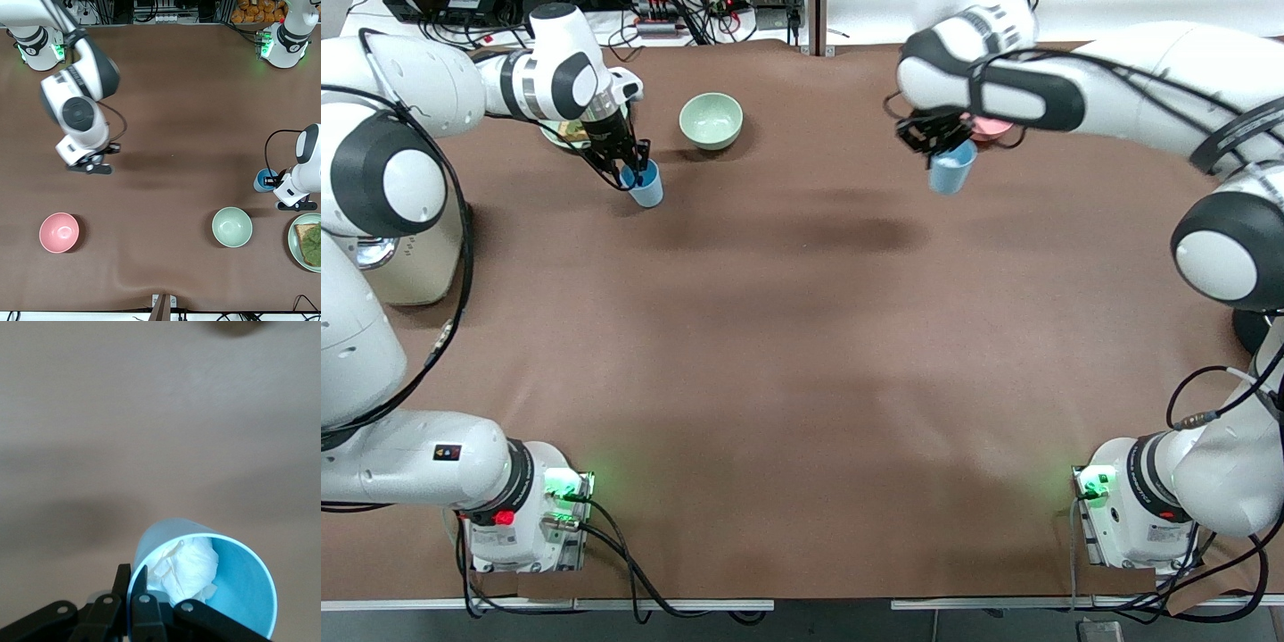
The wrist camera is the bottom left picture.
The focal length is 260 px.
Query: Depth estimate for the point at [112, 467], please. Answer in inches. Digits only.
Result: 12.3
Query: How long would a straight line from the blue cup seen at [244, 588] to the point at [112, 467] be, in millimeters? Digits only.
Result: 205
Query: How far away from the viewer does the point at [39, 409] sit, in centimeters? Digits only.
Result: 28.4
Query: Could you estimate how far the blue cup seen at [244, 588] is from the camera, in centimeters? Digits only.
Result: 16.3
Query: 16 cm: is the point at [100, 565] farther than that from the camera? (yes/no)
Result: Yes
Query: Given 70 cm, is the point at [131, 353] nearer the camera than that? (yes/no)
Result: Yes
